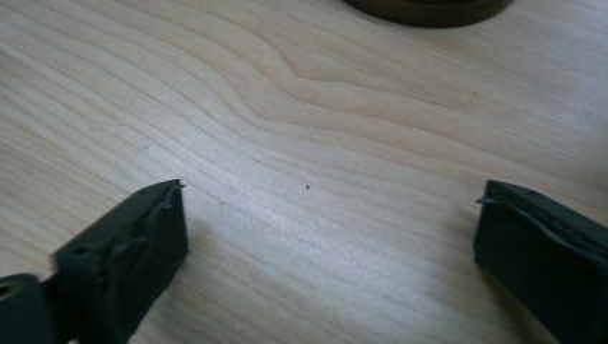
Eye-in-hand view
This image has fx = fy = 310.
Tell me if the surface at 92,295 is beyond 0.03 meters from the camera. (Y/N) -> Y
Let me know the depth of the surface at 152,232. Measure in meters. Leave out the unit. -> 0.069
Work out which of the surface at 185,151 and the surface at 319,328 is closer to the camera. -> surface at 319,328
In this image, is the surface at 522,307 over 0.2 meters away from the camera? (Y/N) -> N
Is the surface at 558,181 less than 0.26 meters out from the lens? (Y/N) -> Y
Estimate the camera's range to the surface at 40,59. Measure in meters. Leave out the unit. -> 0.131
How far is the surface at 92,295 from the surface at 558,181 in meters? Leave out the unit. -> 0.137
